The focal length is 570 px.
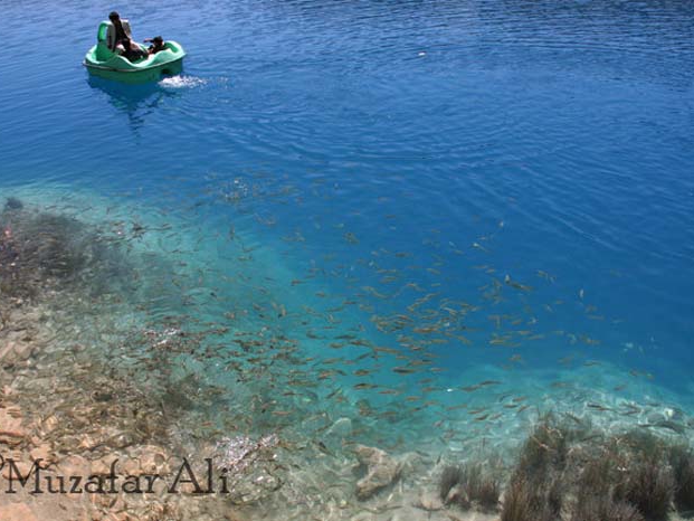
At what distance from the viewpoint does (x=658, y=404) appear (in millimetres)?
7894

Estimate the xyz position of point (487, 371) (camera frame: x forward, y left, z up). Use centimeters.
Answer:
(844, -207, -163)

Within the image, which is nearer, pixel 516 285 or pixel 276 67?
pixel 516 285

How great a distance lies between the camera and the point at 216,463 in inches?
262

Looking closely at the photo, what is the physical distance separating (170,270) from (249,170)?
174 inches

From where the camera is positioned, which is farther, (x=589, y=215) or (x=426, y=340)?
(x=589, y=215)

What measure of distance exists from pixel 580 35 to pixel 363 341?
1999cm

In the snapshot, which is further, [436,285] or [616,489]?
[436,285]

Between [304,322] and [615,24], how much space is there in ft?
73.7

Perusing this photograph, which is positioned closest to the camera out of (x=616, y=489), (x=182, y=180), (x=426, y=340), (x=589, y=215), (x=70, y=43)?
(x=616, y=489)

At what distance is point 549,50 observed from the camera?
21.5 m

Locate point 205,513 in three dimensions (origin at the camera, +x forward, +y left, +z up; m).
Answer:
(5.96, 1.48, -2.64)

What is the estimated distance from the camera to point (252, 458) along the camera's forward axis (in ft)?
22.1

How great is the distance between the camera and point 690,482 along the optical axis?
21.0 feet

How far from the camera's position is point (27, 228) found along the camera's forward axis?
1193cm

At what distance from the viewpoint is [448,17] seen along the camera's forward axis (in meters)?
27.0

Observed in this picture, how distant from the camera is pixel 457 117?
16.1 metres

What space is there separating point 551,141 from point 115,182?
11.1 m

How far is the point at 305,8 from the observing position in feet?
99.7

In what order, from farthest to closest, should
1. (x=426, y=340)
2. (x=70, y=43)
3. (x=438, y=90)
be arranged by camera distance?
(x=70, y=43) → (x=438, y=90) → (x=426, y=340)

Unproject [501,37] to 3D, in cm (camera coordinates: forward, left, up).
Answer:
(2333, -625, 904)

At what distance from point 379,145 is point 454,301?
6408 millimetres

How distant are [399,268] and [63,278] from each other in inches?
238
